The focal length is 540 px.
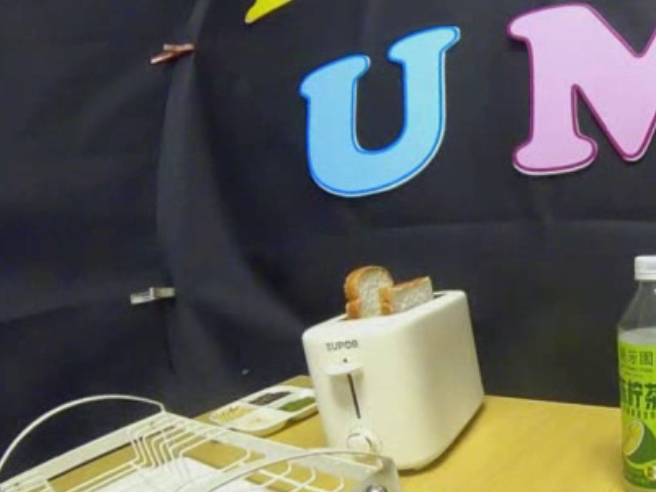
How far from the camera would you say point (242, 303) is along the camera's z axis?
111.7 cm

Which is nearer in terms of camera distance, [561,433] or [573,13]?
[561,433]

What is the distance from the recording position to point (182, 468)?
57.9 centimetres

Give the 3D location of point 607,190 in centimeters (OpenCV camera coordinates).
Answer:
(32.9, -9.1, 59.8)

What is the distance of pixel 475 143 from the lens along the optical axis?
732 mm

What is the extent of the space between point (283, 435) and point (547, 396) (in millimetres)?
365

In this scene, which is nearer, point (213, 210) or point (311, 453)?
point (311, 453)

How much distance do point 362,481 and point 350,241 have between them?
0.604 metres

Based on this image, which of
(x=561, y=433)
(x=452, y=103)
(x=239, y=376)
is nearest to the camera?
(x=561, y=433)

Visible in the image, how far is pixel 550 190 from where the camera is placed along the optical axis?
2.139 ft

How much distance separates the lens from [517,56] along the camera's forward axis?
69.3 cm

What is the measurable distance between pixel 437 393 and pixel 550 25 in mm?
580

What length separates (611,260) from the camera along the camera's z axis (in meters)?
0.592

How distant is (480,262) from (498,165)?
0.512 feet

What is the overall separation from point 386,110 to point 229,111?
0.463 meters

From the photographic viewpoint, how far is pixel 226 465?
579 mm

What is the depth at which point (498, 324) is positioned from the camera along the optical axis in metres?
0.706

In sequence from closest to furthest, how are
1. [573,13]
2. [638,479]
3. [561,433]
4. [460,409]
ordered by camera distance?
1. [638,479]
2. [561,433]
3. [460,409]
4. [573,13]

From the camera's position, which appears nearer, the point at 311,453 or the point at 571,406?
the point at 311,453

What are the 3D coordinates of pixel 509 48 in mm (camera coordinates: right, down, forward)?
(212, -335, 703)

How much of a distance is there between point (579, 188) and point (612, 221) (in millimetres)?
66

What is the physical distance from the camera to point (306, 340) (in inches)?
20.37

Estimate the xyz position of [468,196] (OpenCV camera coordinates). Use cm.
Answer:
(19.0, -7.9, 73.7)
